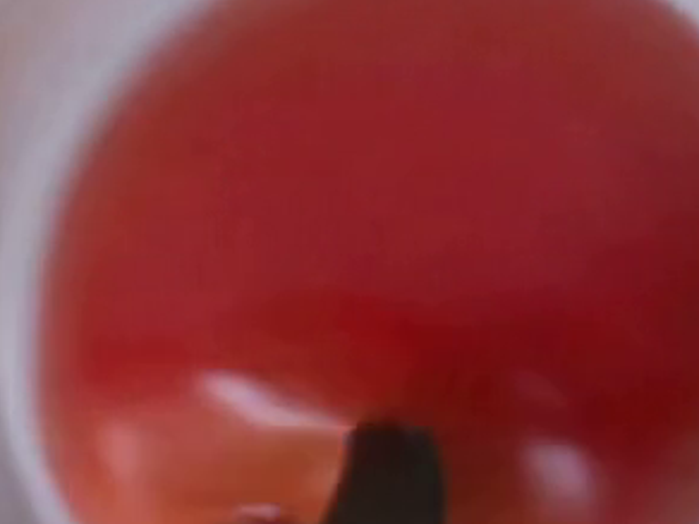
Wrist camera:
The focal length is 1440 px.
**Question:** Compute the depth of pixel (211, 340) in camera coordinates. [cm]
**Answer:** ~12.6 cm

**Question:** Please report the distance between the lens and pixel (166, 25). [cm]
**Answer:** ~19.7 cm

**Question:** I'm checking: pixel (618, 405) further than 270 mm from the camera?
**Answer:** no

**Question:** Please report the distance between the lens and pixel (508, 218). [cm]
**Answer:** ~12.7 cm

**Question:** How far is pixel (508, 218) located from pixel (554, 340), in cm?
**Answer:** ~1.2 cm

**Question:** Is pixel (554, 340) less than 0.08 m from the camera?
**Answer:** no

